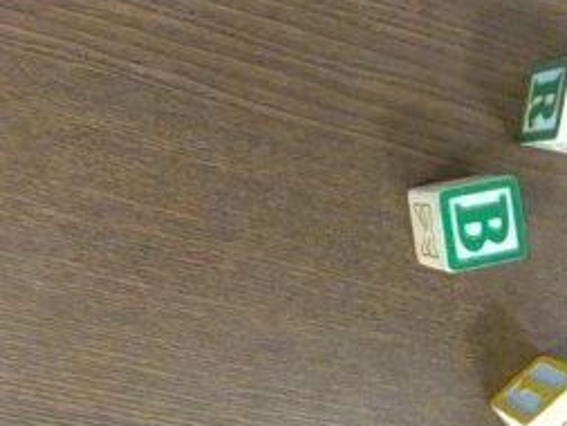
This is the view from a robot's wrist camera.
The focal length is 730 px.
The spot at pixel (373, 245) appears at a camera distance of 0.289 m.
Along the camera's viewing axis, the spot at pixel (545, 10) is 0.297 m out.
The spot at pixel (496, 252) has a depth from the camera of 0.265 m.
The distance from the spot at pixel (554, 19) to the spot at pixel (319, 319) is 0.150 m.
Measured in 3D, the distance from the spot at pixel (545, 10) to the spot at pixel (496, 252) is 0.103 m.
